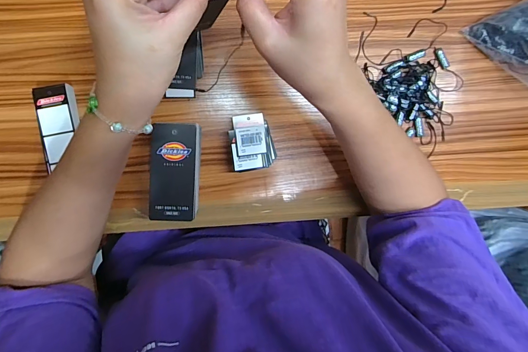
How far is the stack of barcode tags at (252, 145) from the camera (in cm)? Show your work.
Endpoints: (247, 114), (256, 169)
Actual size ~ 7.0 cm
Size in the image = sqrt((256 - 247)**2 + (169 - 114)**2) = 56 px
Focal length ~ 310 px
Distance from the camera = focal length * actual size / size in the image = 310 * 7.0 / 56 = 38.8 cm
